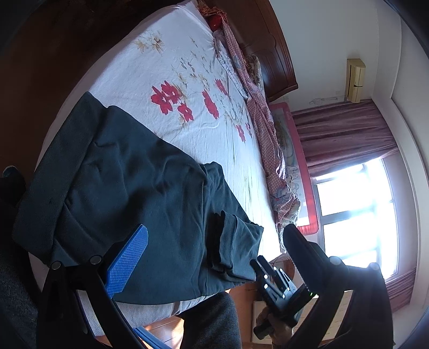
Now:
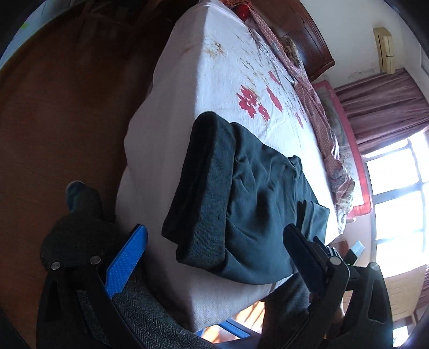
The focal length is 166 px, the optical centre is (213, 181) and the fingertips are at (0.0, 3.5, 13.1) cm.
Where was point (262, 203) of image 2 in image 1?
[135, 204]
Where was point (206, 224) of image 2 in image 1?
[33, 203]
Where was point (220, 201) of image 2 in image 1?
[57, 184]
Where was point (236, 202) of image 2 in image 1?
[79, 191]
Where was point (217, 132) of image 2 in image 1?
[74, 109]
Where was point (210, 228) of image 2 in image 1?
[37, 209]
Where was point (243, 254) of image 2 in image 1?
[77, 252]
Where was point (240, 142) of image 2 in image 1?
[103, 124]
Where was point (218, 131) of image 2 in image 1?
[76, 109]
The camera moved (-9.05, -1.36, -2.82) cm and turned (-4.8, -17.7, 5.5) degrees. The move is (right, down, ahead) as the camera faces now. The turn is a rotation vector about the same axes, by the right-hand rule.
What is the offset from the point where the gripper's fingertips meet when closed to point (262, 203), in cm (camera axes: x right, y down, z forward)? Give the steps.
In image 1: (135, 204)
Lens distortion: too large to triangulate
Depth by eye ≈ 20.7 cm
Right of the camera ≈ 6.3 cm
Down from the camera ≈ 2.8 cm
From the fingertips = (right, down, depth) - fingertips = (6.3, 2.8, 20.7) - (0.0, 3.5, 13.1) = (6.3, -0.7, 7.6) cm
Between the fingers? no
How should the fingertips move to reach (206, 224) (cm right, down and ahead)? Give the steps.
In image 1: (33, 203)
Lens distortion: too large to triangulate
Depth by eye ≈ 12.1 cm
Right of the camera = (x - centre x) · depth / focal length = (206 - 213) · 12.1 / 166 = -0.5 cm
Down from the camera = (y - centre y) · depth / focal length = (224 - 181) · 12.1 / 166 = 3.1 cm
From the fingertips = (right, down, depth) - fingertips = (-0.5, 3.1, 12.1) - (0.0, 3.5, 13.1) = (-0.5, -0.4, -1.0) cm
Between the fingers? yes
